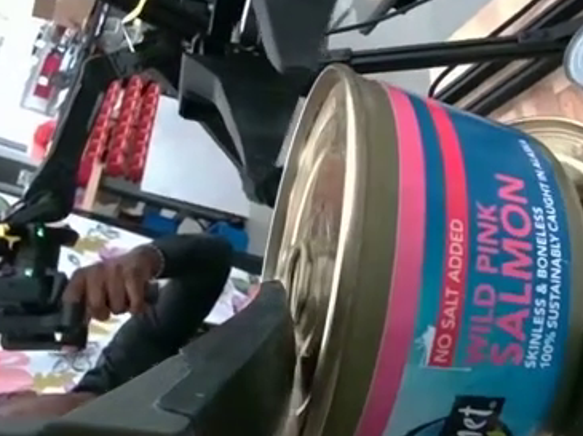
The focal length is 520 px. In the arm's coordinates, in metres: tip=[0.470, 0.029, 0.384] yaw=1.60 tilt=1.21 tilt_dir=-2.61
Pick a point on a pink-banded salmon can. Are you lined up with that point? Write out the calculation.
Pink-banded salmon can: at (428, 259)
Spot straight below the gripper: (417, 309)
Error right in the picture ≈ 0.024 m
Error up in the picture ≈ -0.006 m (as if seen from straight overhead; perspective puts the point's pixel above the landing spot)
Picture right, in the arm's axes = (cos(yaw), sin(yaw)) = (cos(1.60), sin(1.60)) = (-0.029, 1.000)
Picture up, in the arm's axes = (-sin(yaw), cos(yaw)) = (-1.000, -0.029)
Move = error right × picture right + error up × picture up = 0.024 × (-0.029, 1.000) + (-0.006) × (-1.000, -0.029) = (0.005, 0.024) m
New position = tip + move = (0.470, 0.029) + (0.005, 0.024) = (0.475, 0.053) m
Distance to move = √(0.005² + 0.024²) = 0.025 m
Lined up (within 0.02 m)? 0.025 ≥ 0.02, so no
